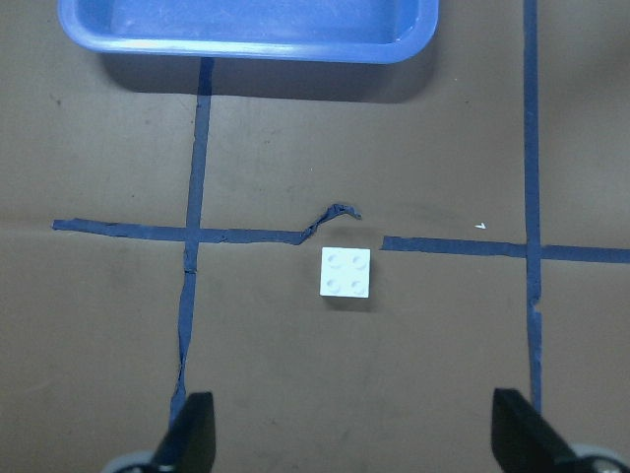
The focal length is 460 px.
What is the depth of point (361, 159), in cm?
32.6
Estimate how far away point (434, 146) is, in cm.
32.5
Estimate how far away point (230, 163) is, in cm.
32.9
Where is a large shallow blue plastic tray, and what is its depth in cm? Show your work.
Pixel: (302, 30)
Endpoints: (66, 31), (433, 31)
Apparent span = 433 - 66 = 367 px
Actual span ≈ 24.9 cm
Distance = focal length × actual span / apparent span = 460 × 24.9 / 367 = 31.2 cm
